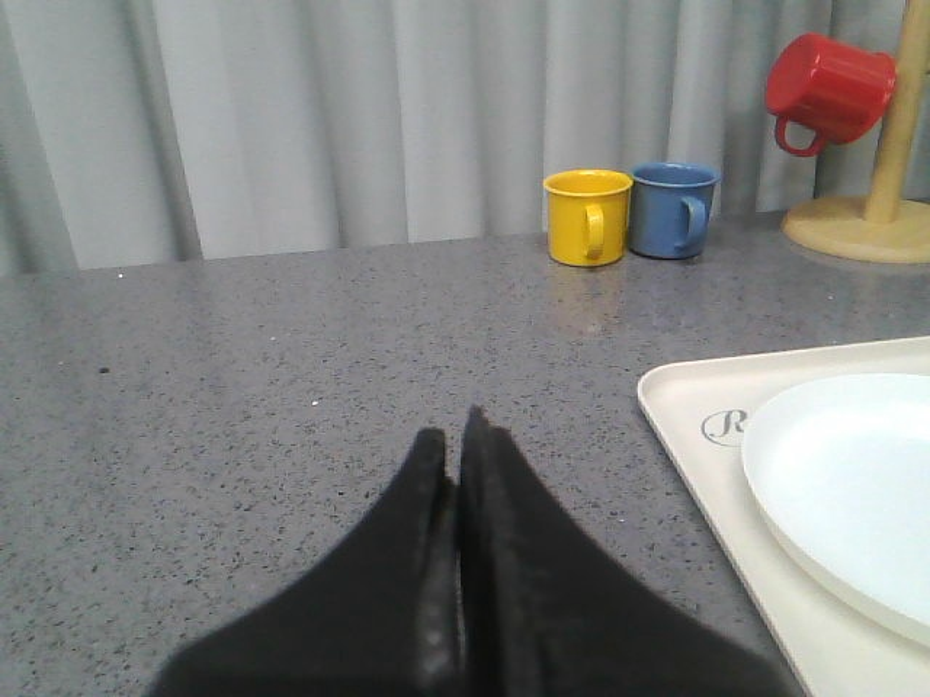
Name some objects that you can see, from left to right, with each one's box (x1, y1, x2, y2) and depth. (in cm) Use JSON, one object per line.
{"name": "yellow mug", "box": [543, 170, 634, 267], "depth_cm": 60.1}
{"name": "blue mug", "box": [628, 163, 719, 258], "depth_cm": 61.1}
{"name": "beige tray", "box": [638, 337, 930, 697], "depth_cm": 41.9}
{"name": "white plate", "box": [743, 373, 930, 646], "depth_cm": 36.3}
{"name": "red mug", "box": [766, 33, 895, 157], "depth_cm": 56.5}
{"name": "wooden mug stand", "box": [782, 0, 930, 263], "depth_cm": 64.8}

